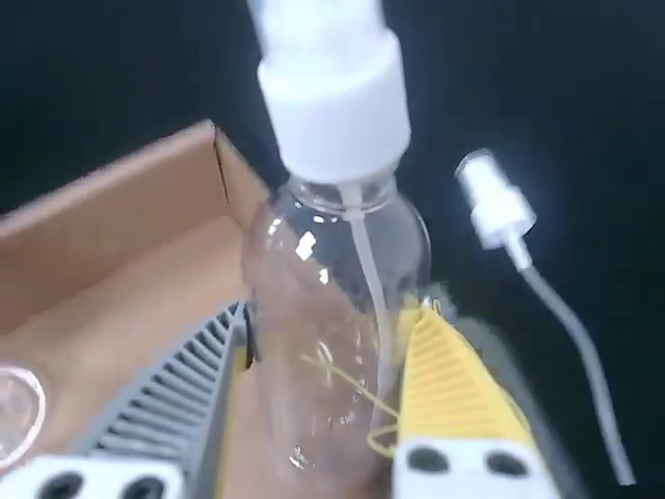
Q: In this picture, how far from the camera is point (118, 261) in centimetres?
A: 21.5 centimetres
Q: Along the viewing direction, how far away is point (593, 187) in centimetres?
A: 25.8 centimetres
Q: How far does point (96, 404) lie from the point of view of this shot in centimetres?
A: 18.8 centimetres
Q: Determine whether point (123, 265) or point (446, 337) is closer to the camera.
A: point (446, 337)
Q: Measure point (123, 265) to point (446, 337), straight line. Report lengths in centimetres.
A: 16.2 centimetres
